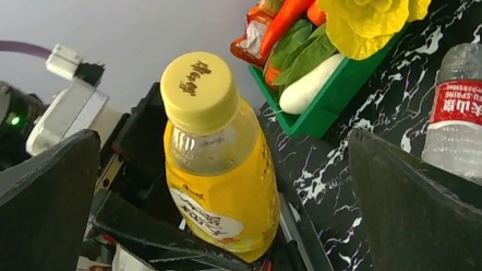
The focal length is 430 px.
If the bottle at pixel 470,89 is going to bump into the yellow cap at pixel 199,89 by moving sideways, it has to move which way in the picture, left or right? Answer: left
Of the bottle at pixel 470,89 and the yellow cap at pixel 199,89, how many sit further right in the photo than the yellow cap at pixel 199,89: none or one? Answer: one
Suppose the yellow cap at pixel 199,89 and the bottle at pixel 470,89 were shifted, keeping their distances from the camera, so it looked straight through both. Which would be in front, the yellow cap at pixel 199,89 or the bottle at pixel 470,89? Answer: the yellow cap
